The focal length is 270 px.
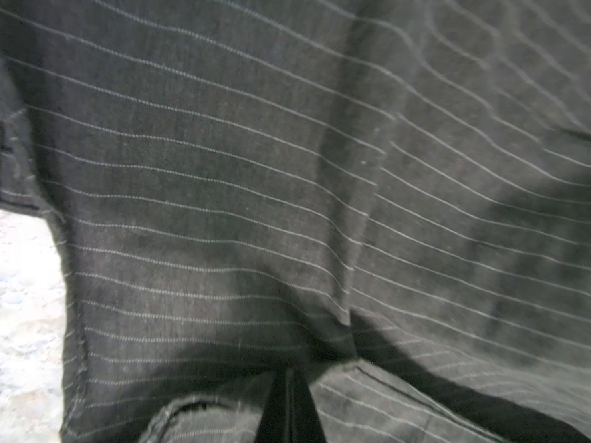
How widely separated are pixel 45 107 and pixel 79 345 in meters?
0.090

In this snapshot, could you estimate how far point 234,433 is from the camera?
0.436 feet

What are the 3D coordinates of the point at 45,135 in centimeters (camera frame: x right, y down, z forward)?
(-8.9, -2.8, 9.3)

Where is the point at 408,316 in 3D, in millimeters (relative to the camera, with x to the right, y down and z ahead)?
(57, 45, 138)

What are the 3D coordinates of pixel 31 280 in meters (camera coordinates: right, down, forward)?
(-0.111, 0.023, 0.109)

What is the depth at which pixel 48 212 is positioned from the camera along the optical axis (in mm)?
97

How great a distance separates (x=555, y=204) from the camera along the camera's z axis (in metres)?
0.145

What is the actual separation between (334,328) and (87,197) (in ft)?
0.401

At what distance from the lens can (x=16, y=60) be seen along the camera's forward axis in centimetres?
8.5

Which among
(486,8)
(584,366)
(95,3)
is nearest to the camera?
(95,3)

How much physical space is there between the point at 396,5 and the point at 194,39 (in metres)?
0.073

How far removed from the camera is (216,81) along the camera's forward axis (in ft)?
0.328

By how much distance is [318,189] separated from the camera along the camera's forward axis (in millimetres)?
119

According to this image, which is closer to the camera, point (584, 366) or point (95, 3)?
point (95, 3)

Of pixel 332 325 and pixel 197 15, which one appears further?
pixel 332 325

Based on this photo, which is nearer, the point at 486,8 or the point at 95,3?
the point at 95,3

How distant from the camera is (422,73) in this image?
4.56 inches

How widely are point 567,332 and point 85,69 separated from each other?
0.233m

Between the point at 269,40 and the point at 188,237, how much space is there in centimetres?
7.8

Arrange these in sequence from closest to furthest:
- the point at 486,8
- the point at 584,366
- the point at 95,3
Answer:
the point at 95,3 < the point at 486,8 < the point at 584,366

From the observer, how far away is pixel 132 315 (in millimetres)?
115

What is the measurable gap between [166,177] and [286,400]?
0.281ft

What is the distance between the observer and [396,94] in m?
0.105
